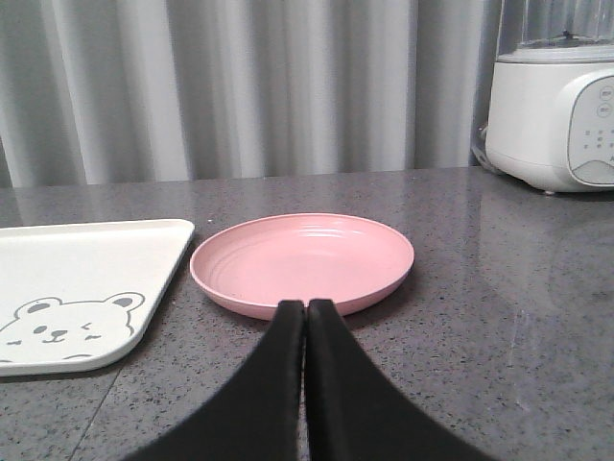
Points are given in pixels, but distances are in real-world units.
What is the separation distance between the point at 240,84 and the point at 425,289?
47.7 centimetres

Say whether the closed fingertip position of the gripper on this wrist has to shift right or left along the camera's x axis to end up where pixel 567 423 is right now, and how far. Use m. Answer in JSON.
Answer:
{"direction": "right", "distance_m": 0.141}

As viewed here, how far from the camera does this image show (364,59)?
2.485 ft

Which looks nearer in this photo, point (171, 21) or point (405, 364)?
point (405, 364)

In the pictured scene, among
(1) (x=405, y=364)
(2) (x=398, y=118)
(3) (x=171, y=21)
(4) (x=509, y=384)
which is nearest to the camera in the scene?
(4) (x=509, y=384)

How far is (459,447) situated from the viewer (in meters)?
0.06

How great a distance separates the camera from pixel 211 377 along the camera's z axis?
0.31 metres

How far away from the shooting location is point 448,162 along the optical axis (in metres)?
0.82

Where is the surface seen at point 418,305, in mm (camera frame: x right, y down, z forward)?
(89, 71, 379)

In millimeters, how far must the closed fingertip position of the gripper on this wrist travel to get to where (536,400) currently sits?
219

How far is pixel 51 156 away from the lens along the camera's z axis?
2.650 feet

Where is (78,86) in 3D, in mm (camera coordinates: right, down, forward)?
(-351, -200, 739)

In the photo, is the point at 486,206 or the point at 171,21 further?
the point at 171,21

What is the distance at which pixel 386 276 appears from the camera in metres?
0.40

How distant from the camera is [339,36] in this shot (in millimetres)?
733

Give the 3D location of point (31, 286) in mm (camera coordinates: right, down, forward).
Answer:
(-247, 62, 432)

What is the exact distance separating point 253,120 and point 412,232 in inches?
13.98

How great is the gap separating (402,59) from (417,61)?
0.133ft

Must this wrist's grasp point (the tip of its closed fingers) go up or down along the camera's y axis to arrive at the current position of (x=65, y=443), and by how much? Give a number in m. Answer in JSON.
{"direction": "down", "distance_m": 0.094}

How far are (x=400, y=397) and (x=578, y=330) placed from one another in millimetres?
320

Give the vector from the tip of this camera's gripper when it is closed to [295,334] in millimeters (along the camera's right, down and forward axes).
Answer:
(-2, -6, -24)

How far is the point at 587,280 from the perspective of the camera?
0.41 metres

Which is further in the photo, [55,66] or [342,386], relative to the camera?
[55,66]

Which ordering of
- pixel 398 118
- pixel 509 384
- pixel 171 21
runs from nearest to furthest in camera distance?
pixel 509 384 → pixel 171 21 → pixel 398 118

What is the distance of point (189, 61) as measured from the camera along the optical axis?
745mm

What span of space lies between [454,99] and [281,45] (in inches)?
11.56

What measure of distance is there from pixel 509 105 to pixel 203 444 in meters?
0.66
